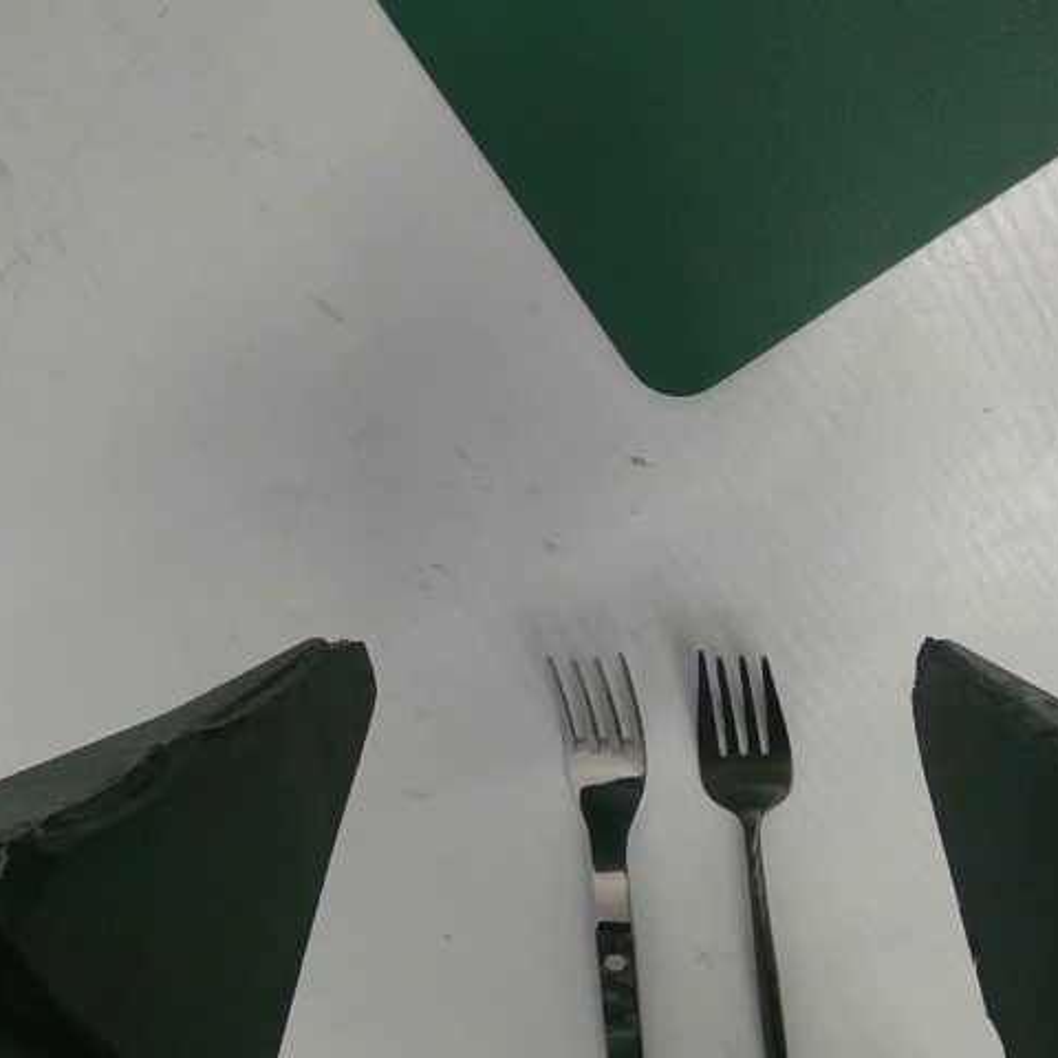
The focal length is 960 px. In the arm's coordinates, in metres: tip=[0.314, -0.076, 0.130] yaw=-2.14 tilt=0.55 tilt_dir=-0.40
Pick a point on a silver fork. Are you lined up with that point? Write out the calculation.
Silver fork: at (600, 721)
Spot straight below the gripper: (688, 498)
Offset right in the picture ≈ -0.025 m
Offset up in the picture ≈ -0.068 m
Picture right, in the arm's axes = (cos(yaw), sin(yaw)) = (cos(-2.14), sin(-2.14)) = (-0.539, -0.842)
Picture up, in the arm's axes = (-sin(yaw), cos(yaw)) = (0.842, -0.539)
Move = offset right × picture right + offset up × picture up = -0.025 × (-0.539, -0.842) + (-0.068) × (0.842, -0.539) = (-0.044, 0.058) m
Goal = tip + move = (0.314, -0.076) + (-0.044, 0.058) = (0.270, -0.018) m
Distance to move = √((-0.044)² + 0.058²) = 0.073 m
Lined up (within 0.02 m)? 0.073 ≥ 0.02, so no
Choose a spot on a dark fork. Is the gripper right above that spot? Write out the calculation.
Dark fork: at (743, 748)
Spot straight below the gripper: (688, 498)
Offset right in the picture ≈ 0.016 m
Offset up in the picture ≈ -0.074 m
Picture right, in the arm's axes = (cos(yaw), sin(yaw)) = (cos(-2.14), sin(-2.14)) = (-0.539, -0.842)
Picture up, in the arm's axes = (-sin(yaw), cos(yaw)) = (0.842, -0.539)
Move = offset right × picture right + offset up × picture up = 0.016 × (-0.539, -0.842) + (-0.074) × (0.842, -0.539) = (-0.071, 0.026) m
Goal = tip + move = (0.314, -0.076) + (-0.071, 0.026) = (0.243, -0.050) m
Distance to move = √((-0.071)² + 0.026²) = 0.076 m
Lined up (within 0.02 m)? 0.076 ≥ 0.02, so no
